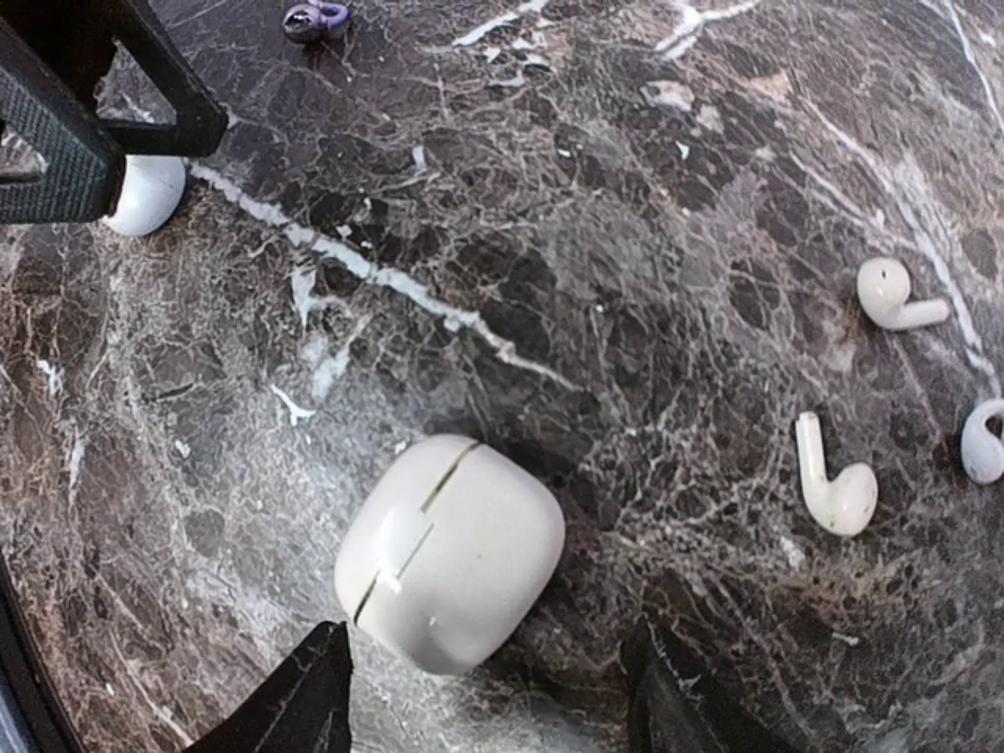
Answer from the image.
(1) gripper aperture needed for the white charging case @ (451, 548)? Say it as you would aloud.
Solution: four centimetres
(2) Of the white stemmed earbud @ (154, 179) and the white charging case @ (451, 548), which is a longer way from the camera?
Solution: the white stemmed earbud
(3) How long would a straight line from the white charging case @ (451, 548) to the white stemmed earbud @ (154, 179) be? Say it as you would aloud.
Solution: seventeen centimetres
